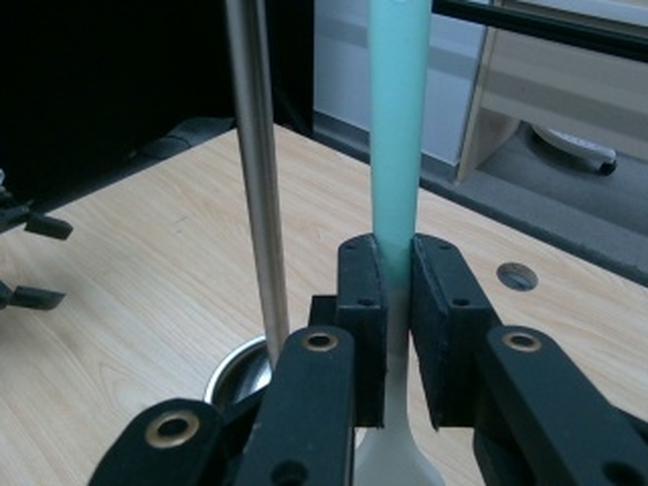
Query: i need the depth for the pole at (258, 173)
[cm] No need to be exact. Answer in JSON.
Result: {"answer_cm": 24}
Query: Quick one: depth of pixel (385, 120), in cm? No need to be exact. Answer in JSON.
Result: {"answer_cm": 8}
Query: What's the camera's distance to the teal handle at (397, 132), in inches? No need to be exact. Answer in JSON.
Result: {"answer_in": 3}
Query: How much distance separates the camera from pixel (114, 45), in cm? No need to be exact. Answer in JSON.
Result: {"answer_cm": 153}
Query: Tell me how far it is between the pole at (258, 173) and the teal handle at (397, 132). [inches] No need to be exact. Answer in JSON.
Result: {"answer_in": 7}
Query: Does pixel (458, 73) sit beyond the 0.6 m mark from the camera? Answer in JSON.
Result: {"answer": true}
